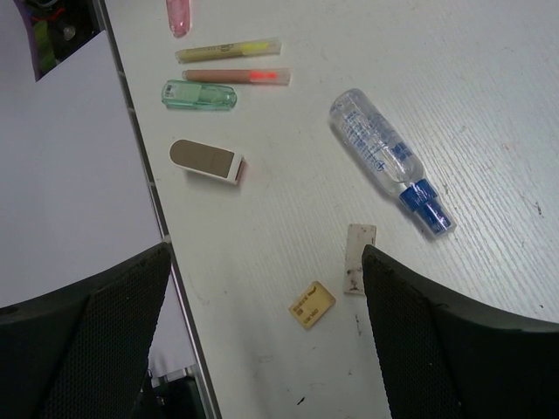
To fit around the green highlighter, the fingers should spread 2.5 cm.
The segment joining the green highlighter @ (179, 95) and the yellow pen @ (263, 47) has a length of 9.7 cm.
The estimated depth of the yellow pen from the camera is 33.1 cm.
